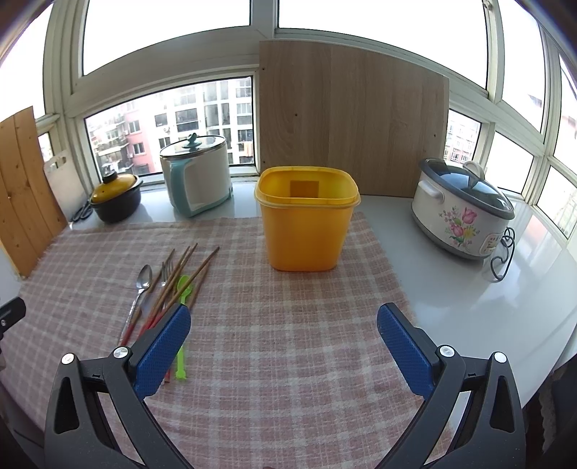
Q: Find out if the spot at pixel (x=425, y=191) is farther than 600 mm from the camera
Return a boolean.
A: False
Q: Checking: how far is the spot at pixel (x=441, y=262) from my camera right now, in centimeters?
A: 37.9 cm
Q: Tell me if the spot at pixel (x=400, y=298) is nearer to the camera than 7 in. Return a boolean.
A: False
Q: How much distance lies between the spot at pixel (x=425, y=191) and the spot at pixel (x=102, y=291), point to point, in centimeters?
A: 67.6 cm
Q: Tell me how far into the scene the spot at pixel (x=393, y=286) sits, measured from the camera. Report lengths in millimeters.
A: 330 mm
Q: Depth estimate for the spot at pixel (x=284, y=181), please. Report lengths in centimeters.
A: 36.2 cm
